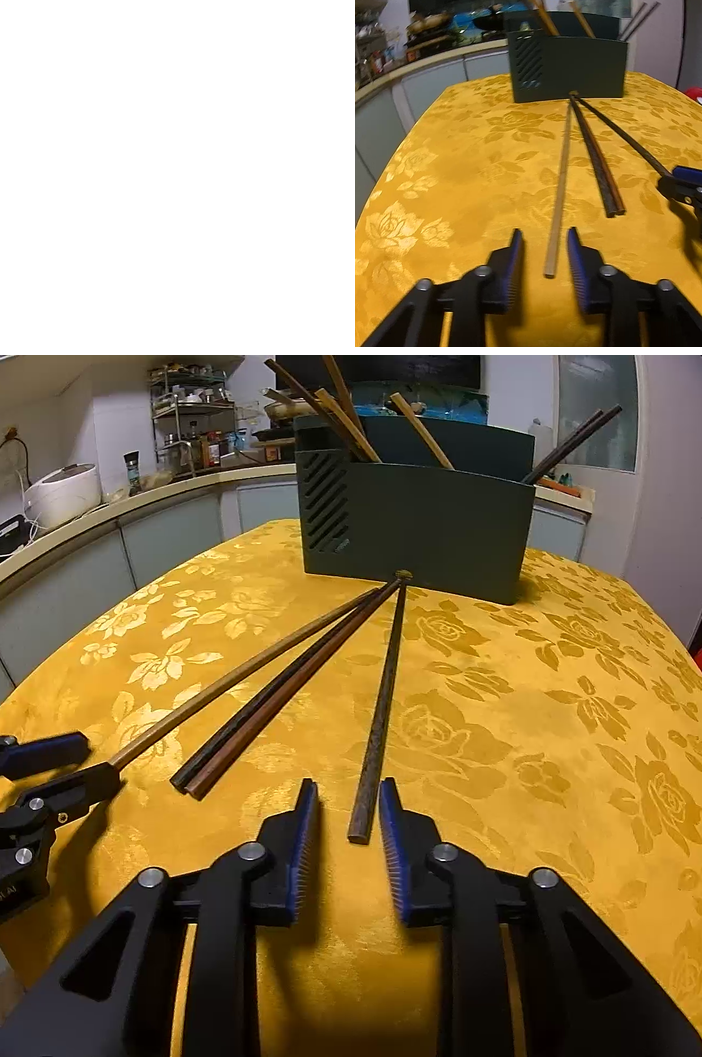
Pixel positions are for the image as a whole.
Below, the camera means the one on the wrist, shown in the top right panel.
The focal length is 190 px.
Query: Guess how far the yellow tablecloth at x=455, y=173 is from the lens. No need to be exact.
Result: 8 inches.
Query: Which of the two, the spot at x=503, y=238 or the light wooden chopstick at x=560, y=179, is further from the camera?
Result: The light wooden chopstick at x=560, y=179.
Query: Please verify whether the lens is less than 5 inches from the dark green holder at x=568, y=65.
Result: No.
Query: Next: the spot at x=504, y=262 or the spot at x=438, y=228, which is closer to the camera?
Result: The spot at x=504, y=262.
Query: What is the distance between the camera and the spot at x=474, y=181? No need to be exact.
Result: 7 inches.
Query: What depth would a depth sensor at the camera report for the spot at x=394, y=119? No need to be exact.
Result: 34 inches.
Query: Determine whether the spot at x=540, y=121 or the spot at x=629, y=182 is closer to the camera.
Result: The spot at x=629, y=182.
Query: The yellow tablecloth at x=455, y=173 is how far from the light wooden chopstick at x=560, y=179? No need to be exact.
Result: 4 inches.
